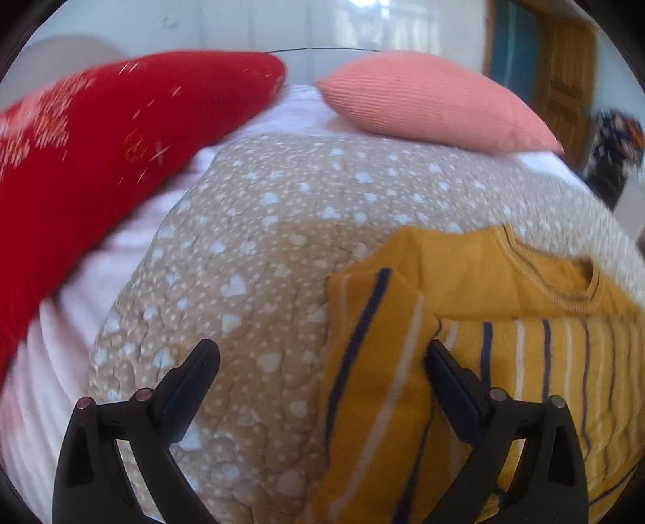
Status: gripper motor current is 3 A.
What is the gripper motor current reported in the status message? 3 A
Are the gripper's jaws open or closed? The gripper is open, with its two jaws spread well apart.
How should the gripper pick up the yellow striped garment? Pinch a fold of the fabric gently and lift it slowly so it doesn't snag or slip.
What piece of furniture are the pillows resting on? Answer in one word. Bed
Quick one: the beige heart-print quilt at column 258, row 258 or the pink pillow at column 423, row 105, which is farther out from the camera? The pink pillow.
